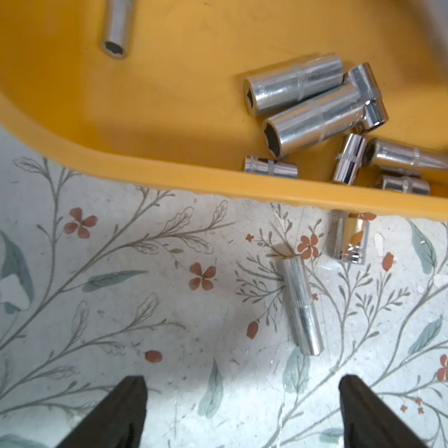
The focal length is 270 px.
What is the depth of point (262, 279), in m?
0.137
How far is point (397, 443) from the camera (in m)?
0.062
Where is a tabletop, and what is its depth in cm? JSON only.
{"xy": [83, 332], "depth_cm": 12.5}
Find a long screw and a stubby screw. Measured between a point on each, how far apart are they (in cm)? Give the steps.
Long screw: at (301, 305), depth ≈ 13.5 cm
Stubby screw: at (351, 237), depth ≈ 14.2 cm
Offset across the image ≈ 4.3 cm
Depth offset = 14.2 − 13.5 = 0.7 cm
Straight-line distance = √(offset across the image² + depth offset²) = √(4.3² + 0.7²) = 4.4 cm
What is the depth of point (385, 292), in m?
0.144
